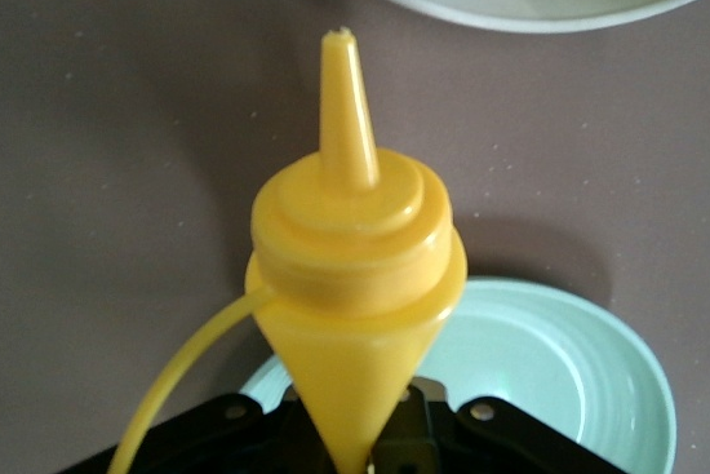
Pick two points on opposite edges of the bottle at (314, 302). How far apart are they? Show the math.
Physical size ≈ 4.0 cm
Endpoints: (248, 269), (423, 357)
Size in the image = √((423 − 248)² + (357 − 269)²) = 196 px
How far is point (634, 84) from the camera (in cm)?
17.0
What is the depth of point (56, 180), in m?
0.144
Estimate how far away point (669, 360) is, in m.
0.274
